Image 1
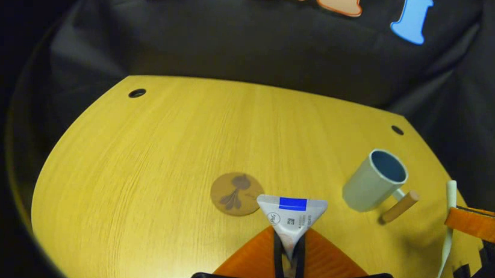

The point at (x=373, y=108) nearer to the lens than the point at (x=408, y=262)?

No.

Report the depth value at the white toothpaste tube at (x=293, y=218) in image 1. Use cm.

Estimated at 11.8 centimetres.

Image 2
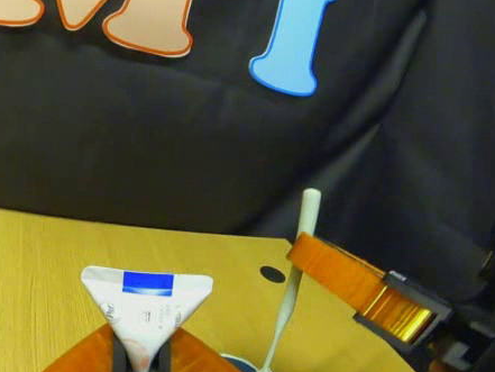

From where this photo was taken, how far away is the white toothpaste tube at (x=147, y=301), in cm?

Approximately 12.7 centimetres.

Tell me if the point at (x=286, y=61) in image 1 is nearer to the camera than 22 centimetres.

No.

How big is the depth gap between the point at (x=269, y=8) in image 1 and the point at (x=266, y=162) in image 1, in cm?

Just about 6.0 centimetres.

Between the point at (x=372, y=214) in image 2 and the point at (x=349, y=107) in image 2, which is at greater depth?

The point at (x=372, y=214) in image 2 is the farther one.

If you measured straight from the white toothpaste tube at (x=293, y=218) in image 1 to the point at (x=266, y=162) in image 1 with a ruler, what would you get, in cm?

Around 23.3 centimetres, point to point.

